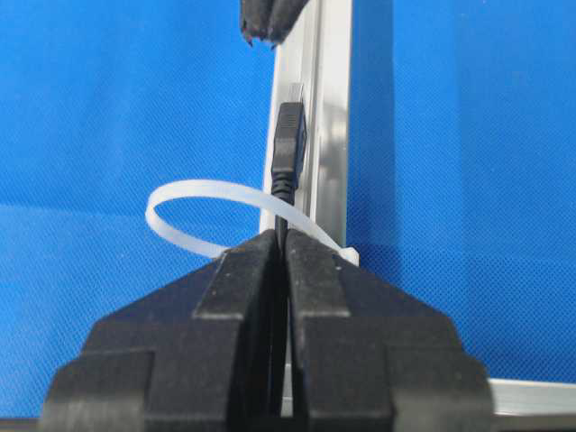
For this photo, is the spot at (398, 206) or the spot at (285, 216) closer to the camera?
The spot at (285, 216).
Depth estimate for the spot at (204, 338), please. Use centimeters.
7.5 cm.
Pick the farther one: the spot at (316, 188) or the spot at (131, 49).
The spot at (131, 49).
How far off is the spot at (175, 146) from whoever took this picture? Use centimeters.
24.1 cm.
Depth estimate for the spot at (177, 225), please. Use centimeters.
22.4 cm.
